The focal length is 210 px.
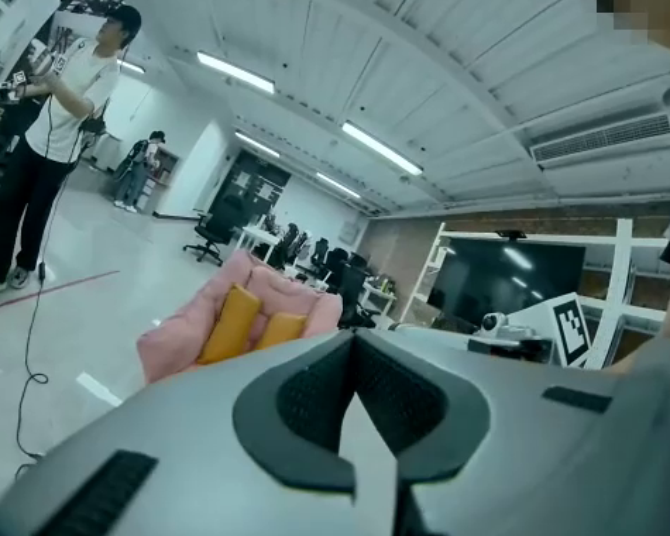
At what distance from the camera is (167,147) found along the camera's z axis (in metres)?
3.409

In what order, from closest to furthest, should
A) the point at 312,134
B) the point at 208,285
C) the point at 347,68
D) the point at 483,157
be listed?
1. the point at 208,285
2. the point at 347,68
3. the point at 483,157
4. the point at 312,134

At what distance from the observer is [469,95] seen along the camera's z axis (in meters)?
1.178

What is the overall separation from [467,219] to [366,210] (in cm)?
241.7

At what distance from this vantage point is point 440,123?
190.9 centimetres

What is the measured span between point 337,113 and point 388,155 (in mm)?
1117

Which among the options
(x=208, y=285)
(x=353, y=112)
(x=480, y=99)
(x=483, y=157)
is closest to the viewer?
(x=208, y=285)

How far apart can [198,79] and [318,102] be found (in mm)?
2911

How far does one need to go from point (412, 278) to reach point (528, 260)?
2.570 m

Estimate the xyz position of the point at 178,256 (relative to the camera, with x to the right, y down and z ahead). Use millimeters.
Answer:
(-2310, -99, 2797)

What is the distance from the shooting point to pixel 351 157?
3891 millimetres

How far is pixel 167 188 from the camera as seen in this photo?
362.3 cm

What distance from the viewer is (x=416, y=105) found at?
1.826 meters

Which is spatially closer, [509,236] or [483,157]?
[509,236]

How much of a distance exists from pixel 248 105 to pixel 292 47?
7.792 ft

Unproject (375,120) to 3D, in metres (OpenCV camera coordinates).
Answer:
(0.552, -2.039, 2.463)

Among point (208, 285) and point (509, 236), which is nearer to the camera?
point (208, 285)

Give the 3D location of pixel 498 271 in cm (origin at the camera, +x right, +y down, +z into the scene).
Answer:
(123.2, 7.0, 136.1)

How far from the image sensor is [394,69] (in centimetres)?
149.1

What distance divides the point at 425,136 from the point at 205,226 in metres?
3.634

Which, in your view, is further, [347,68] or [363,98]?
[363,98]

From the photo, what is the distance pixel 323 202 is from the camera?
185.07 inches

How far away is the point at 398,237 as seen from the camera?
467.6cm
